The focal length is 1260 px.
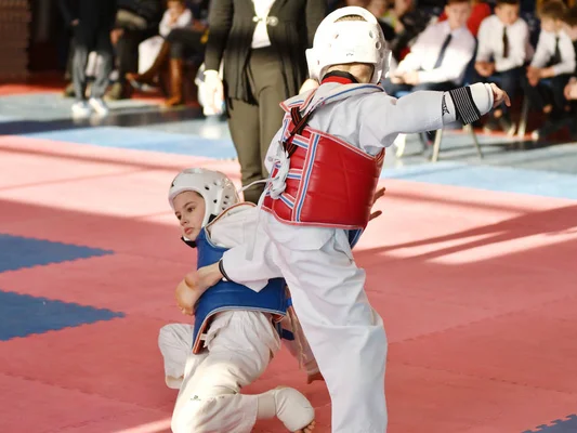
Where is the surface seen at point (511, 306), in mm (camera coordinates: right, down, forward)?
(1143, 463, 6440)

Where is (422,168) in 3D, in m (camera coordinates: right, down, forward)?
(1.17, -0.42, 10.99)

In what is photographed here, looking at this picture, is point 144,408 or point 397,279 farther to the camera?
point 397,279

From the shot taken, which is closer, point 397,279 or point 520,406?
point 520,406

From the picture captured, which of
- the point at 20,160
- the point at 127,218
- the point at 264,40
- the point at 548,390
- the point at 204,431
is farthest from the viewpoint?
the point at 20,160

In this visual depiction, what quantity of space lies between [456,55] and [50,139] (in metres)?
4.34

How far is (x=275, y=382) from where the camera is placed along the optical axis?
5.14 meters

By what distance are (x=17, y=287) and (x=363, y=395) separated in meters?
3.44

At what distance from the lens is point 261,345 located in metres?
4.46

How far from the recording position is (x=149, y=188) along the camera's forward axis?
32.9 ft

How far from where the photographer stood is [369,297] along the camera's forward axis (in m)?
6.68

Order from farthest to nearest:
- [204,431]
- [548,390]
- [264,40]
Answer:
1. [264,40]
2. [548,390]
3. [204,431]

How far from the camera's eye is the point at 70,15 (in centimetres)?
1558

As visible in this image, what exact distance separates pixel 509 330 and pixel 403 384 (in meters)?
1.03

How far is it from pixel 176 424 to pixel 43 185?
6.34 meters

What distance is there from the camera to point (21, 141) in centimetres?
1279

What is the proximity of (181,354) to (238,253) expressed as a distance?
628mm

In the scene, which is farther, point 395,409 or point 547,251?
point 547,251

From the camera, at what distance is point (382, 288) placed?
687cm

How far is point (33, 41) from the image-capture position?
20646 millimetres

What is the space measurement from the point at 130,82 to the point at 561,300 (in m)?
11.1

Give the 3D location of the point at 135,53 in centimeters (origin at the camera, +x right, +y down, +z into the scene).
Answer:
(-197, -211, 1625)

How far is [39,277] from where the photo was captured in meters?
7.13
